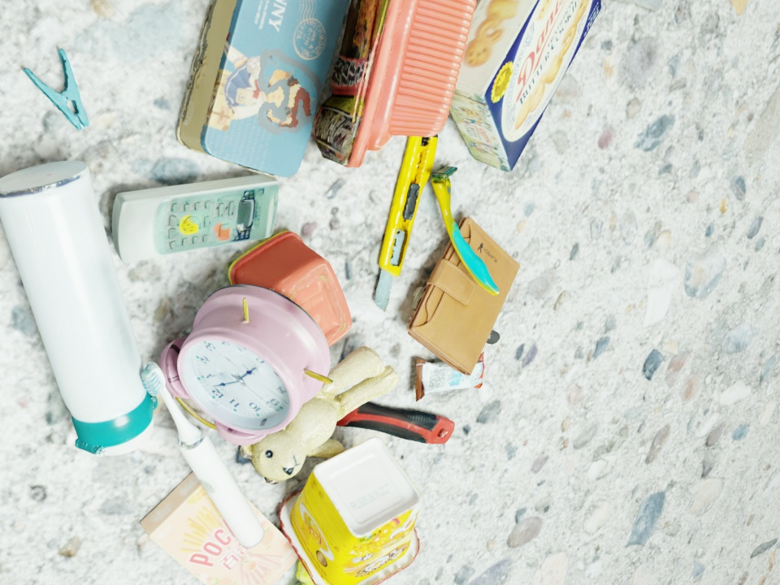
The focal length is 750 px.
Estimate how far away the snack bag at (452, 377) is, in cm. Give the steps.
Edge pixels: (415, 379), (484, 374)
Physical size across the line of sight: about 7.4 cm
Size in the image = sqrt((484 - 415)^2 + (379 - 374)^2) = 69 px
Distance from the camera = focal length * physical size / size in the image = 750 * 7.4 / 69 = 80.4 cm
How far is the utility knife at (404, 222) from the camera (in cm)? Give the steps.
Edge pixels: (424, 137), (379, 308)
Physical size across the line of sight: about 16.7 cm
Size in the image = sqrt((424 - 379)^2 + (308 - 137)^2) = 177 px
Distance from the camera = focal length * physical size / size in the image = 750 * 16.7 / 177 = 70.8 cm
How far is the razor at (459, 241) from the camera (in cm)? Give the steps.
Edge pixels: (446, 166), (492, 294)
Physical size across the line of sight: about 12.9 cm
Size in the image = sqrt((492 - 446)^2 + (294 - 166)^2) = 136 px
Distance from the camera = focal length * physical size / size in the image = 750 * 12.9 / 136 = 71.1 cm
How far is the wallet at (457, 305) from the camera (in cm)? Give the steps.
Edge pixels: (493, 239), (435, 356)
Physical size across the line of sight: about 13.1 cm
Size in the image = sqrt((493 - 435)^2 + (356 - 239)^2) = 131 px
Distance from the camera = focal length * physical size / size in the image = 750 * 13.1 / 131 = 75.0 cm
